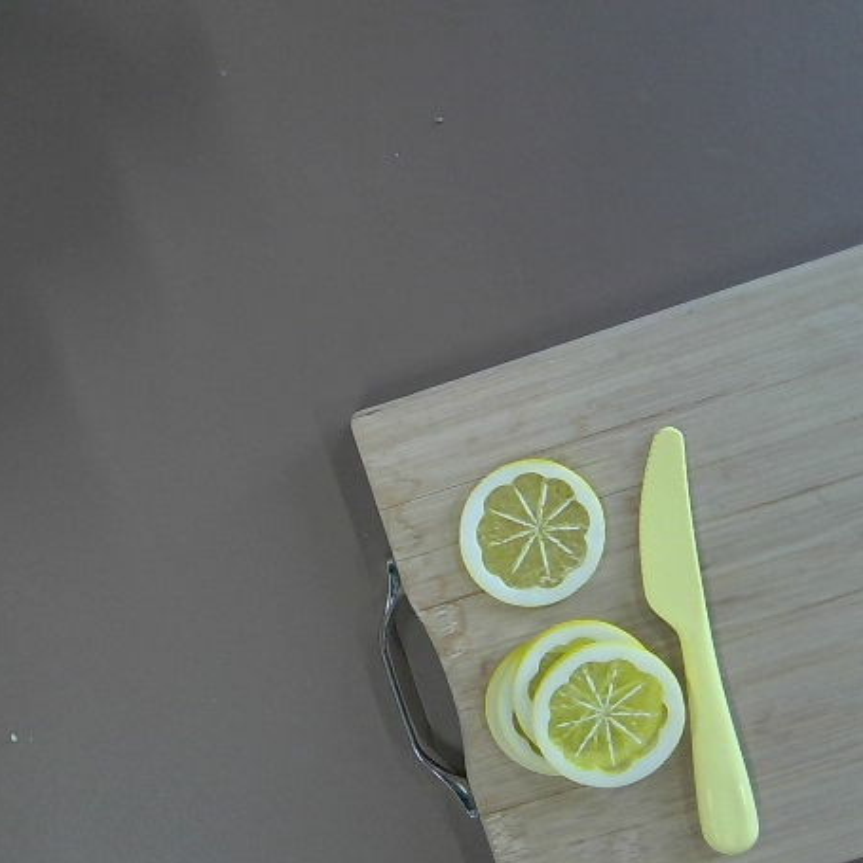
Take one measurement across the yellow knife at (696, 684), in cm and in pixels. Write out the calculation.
Real size ~ 16.5 cm
Edges: (650, 446), (729, 852)
Size in pixels = sqrt((729 - 650)**2 + (852 - 446)**2) = 414 px
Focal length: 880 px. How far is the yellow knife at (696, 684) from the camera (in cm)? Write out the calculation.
Depth = focal length * real size / size in pixels = 880 * 16.5 / 414 = 35.1 cm
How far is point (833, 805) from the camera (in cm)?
35.6
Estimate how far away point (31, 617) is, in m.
0.382
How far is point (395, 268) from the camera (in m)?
0.368
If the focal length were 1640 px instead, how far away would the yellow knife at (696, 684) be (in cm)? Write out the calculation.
Depth = focal length * real size / size in pixels = 1640 * 16.5 / 414 = 65.4 cm
